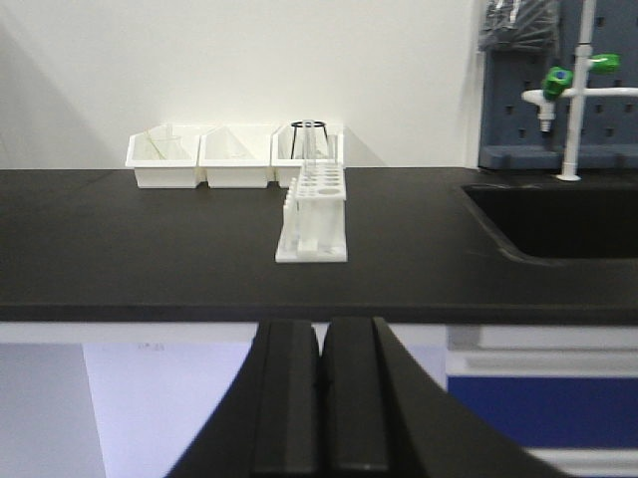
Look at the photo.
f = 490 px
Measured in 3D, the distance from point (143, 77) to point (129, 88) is 1.8 inches.
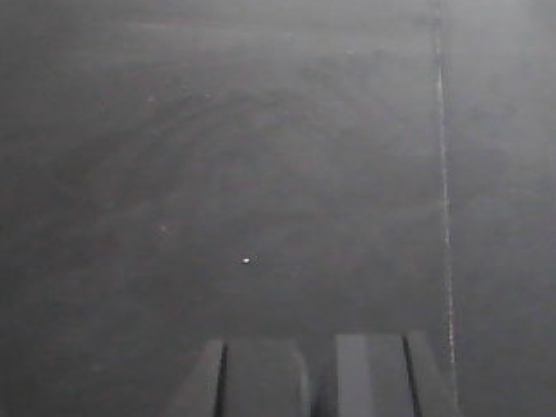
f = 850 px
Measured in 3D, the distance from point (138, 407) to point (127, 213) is 5.1 inches.
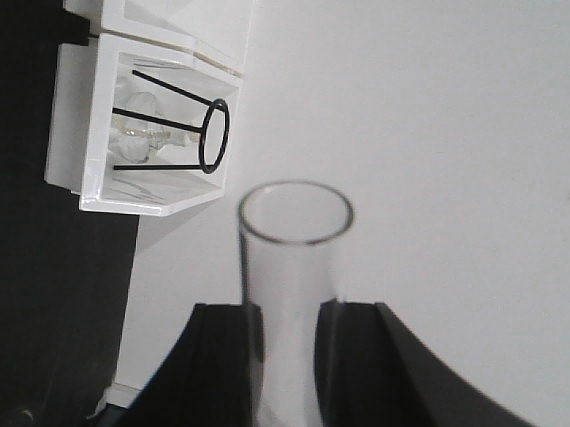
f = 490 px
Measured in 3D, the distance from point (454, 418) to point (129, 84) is 20.9 inches.
